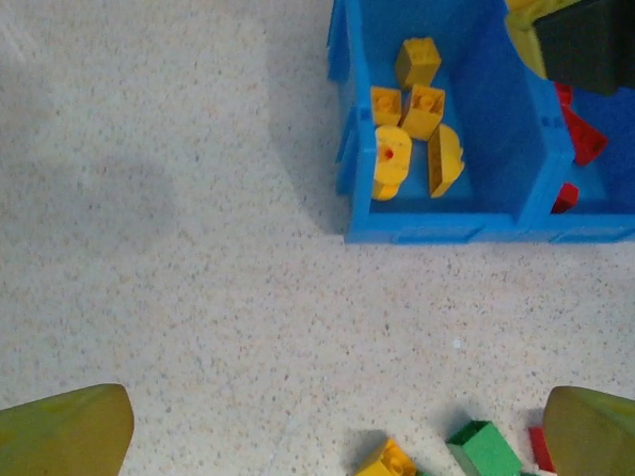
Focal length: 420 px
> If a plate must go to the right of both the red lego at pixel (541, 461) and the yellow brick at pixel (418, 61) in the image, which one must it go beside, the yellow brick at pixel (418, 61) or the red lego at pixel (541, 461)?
The red lego
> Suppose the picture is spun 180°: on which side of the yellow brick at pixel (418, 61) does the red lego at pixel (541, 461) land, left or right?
Left
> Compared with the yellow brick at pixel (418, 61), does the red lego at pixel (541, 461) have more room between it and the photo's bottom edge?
No
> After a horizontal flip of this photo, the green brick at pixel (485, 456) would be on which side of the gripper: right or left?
Left
